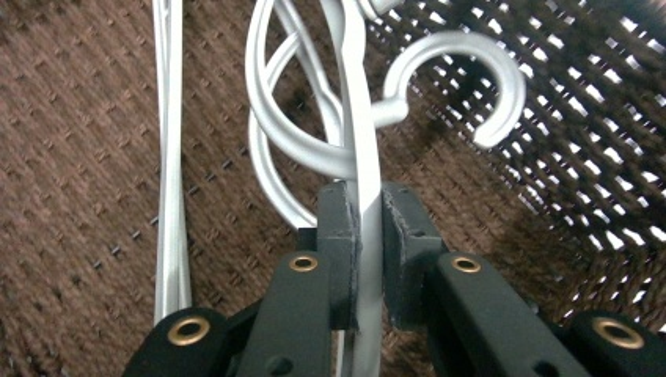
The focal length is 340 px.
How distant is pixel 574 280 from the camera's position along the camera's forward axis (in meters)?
0.189

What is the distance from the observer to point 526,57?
152 mm

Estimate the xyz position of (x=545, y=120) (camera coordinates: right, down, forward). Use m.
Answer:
(0.102, -0.033, 0.163)

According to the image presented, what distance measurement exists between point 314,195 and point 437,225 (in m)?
0.073

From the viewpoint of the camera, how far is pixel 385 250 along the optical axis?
0.301 feet

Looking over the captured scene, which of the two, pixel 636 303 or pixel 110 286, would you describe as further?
pixel 110 286

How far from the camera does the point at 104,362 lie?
16.6 cm

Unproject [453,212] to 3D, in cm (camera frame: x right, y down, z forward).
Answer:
(7.0, 1.4, 20.0)

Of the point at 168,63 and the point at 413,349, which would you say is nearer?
the point at 413,349

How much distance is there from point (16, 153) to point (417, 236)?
0.227 metres

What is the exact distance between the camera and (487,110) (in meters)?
0.188

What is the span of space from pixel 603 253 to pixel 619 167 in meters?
0.059

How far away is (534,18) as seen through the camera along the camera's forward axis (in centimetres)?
13.8

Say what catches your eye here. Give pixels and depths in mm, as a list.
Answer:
- woven basket floor (79,156): 192 mm

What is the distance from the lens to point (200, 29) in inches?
8.69

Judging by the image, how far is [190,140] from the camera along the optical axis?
0.652 feet

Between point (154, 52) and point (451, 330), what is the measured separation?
231 millimetres
